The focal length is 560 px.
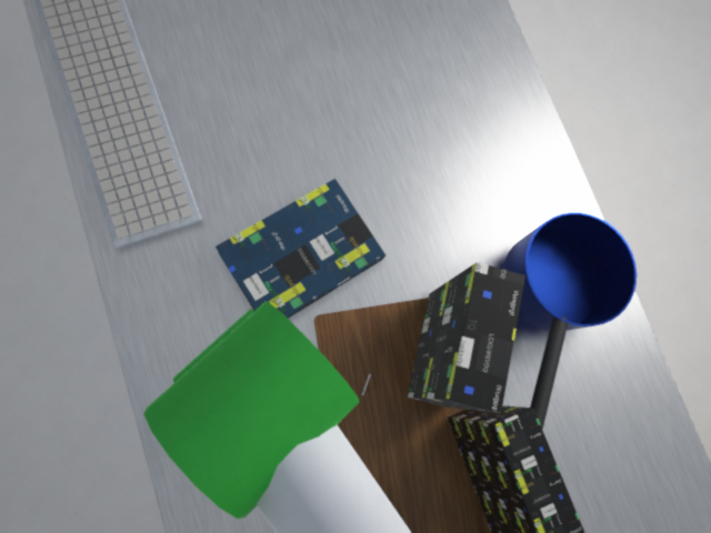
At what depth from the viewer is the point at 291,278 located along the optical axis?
31.97 inches

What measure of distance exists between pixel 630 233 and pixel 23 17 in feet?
6.16

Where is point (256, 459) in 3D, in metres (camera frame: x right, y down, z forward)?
(-0.064, 0.124, 0.357)

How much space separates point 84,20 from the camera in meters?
0.88

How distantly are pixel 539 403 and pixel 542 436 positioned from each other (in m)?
0.09

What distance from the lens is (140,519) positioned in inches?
52.84

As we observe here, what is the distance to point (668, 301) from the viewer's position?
5.381 ft

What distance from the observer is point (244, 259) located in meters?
0.81

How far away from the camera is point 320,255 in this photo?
2.705ft

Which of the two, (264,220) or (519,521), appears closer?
(519,521)

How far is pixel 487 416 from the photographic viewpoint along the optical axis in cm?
70.2

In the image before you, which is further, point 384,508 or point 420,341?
point 420,341

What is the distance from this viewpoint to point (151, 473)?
2.495 feet

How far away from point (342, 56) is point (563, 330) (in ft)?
1.86

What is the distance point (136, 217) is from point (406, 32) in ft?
1.79

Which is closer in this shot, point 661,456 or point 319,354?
point 319,354

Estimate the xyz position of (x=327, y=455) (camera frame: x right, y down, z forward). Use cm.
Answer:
(-2.0, 13.1, 38.4)

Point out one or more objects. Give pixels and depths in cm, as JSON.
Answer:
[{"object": "box", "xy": [468, 340], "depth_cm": 62.7}, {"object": "pot", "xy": [570, 284], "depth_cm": 89.3}, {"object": "book", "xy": [301, 251], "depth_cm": 82.2}]
